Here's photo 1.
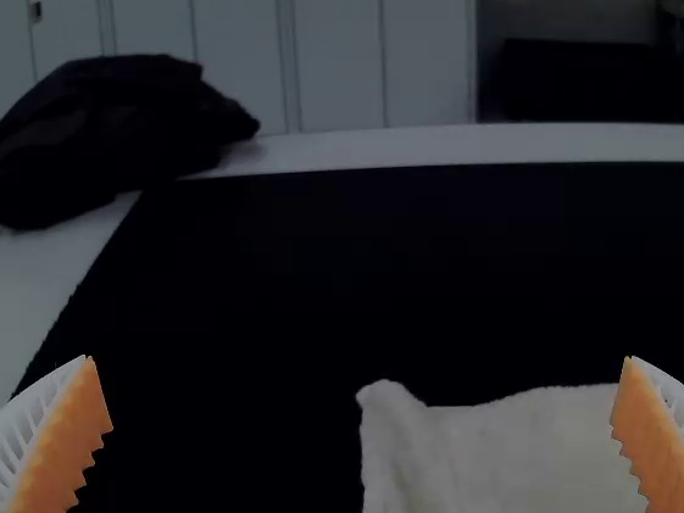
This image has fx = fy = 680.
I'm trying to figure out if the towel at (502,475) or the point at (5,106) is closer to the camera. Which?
The towel at (502,475)
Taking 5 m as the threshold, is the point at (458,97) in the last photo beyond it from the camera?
No
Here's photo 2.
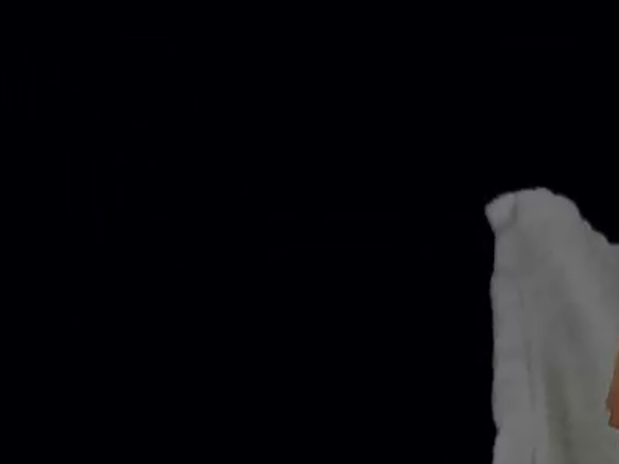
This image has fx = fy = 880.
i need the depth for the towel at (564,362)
0.27 m
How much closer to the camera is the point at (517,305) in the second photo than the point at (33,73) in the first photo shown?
3.15 m
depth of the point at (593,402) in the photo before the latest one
0.39 m
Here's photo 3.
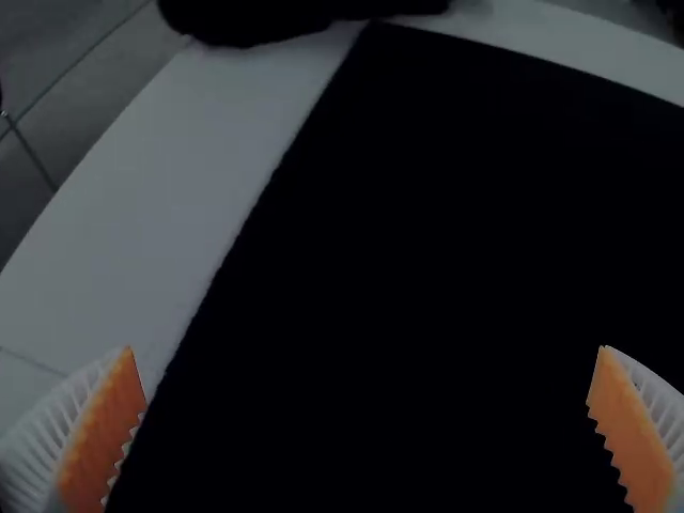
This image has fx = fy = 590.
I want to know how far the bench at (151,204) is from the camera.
0.48 m
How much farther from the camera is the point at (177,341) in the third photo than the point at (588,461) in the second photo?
0.15 m
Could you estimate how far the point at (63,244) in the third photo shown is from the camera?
0.44 m
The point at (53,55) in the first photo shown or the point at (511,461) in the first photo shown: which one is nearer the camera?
The point at (511,461) in the first photo shown
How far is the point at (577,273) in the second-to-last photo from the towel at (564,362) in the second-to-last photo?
0.03 m
